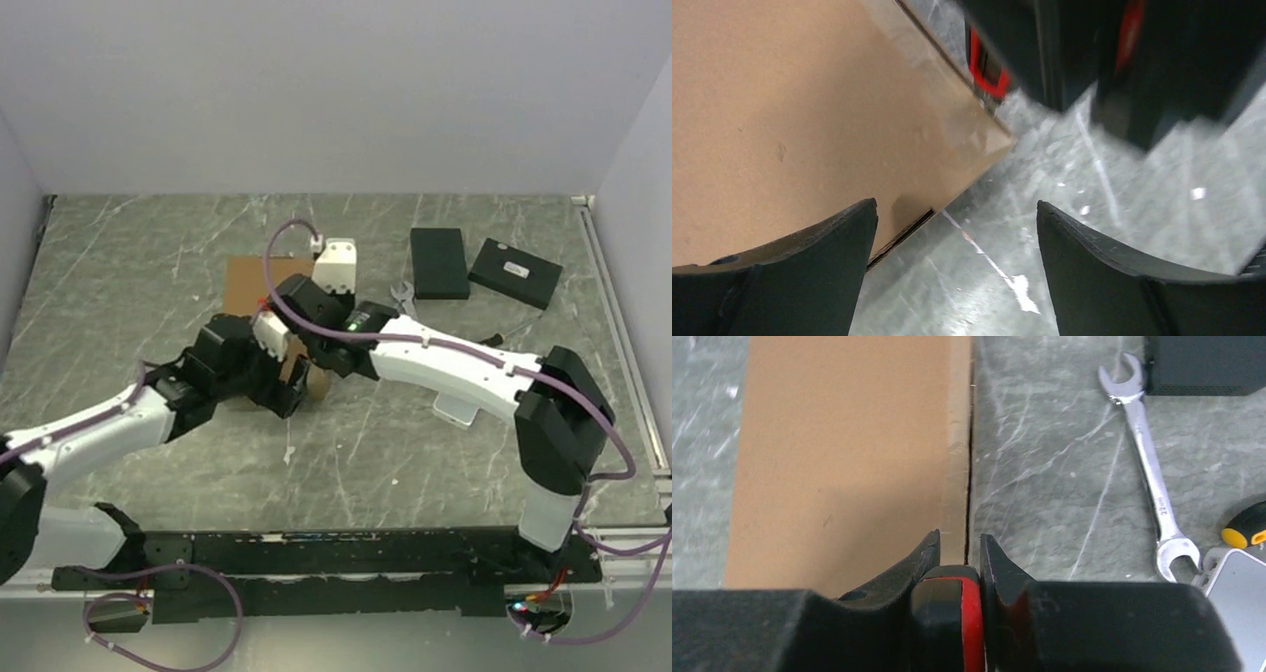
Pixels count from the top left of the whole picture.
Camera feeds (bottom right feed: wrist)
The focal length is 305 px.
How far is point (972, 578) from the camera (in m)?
0.092
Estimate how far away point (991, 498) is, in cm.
29.2
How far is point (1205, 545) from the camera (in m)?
0.285
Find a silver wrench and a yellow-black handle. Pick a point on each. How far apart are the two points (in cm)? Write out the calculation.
Silver wrench: at (1150, 461), depth ≈ 28.6 cm
Yellow-black handle: at (1247, 526), depth ≈ 26.0 cm
Offset across the image ≈ 9.2 cm
Depth offset = 28.6 − 26.0 = 2.6 cm
Straight-line distance = √(offset across the image² + depth offset²) = √(9.2² + 2.6²) = 9.6 cm
